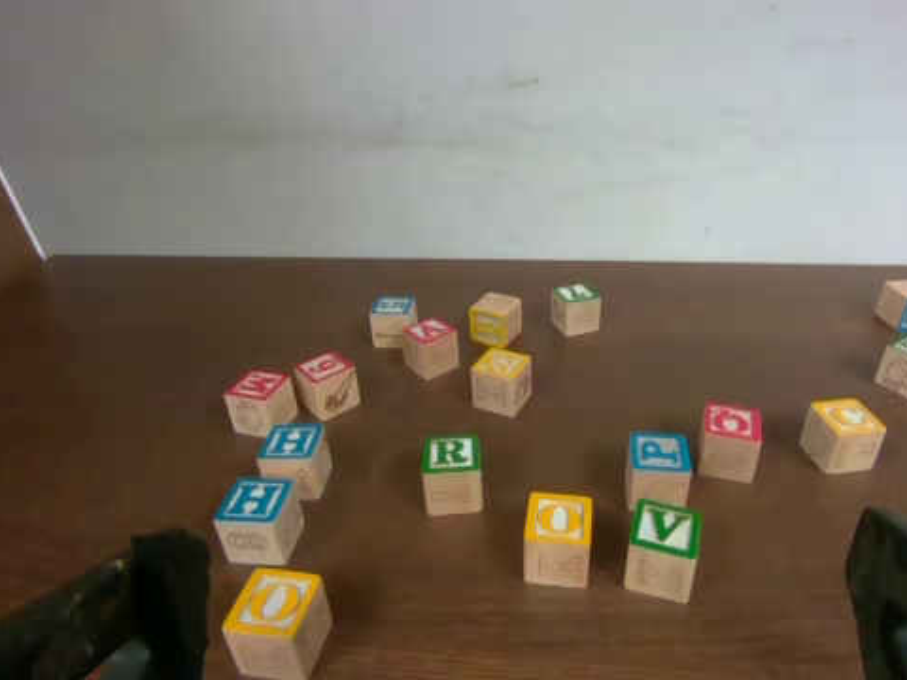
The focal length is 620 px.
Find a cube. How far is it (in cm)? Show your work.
Location: (278, 620)
Edges: (226, 618), (329, 630)
Apparent size = sqrt((329 - 226)^2 + (630 - 618)^2) = 104 px
Physical size ≈ 4.4 cm
Distance from the camera = focal length * physical size / apparent size = 620 * 4.4 / 104 = 26.2 cm
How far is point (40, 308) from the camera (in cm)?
55.8
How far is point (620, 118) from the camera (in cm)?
55.0
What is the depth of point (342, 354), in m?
0.477
